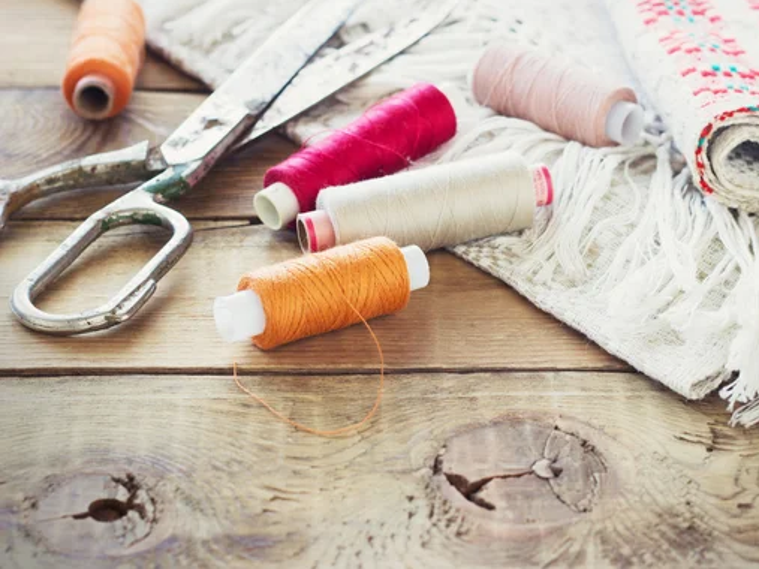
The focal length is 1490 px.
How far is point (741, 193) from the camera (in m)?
0.450
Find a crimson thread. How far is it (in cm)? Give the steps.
Pixel: (370, 144)
Endpoints: (265, 186), (451, 105)
Span in pixels = √((451 - 265)² + (186 - 105)²) = 203 px
Actual span ≈ 6.5 cm
Distance = focal length · actual span / span in pixels = 1490 · 6.5 / 203 = 47.7 cm
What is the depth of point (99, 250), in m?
0.439
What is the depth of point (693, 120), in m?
0.457
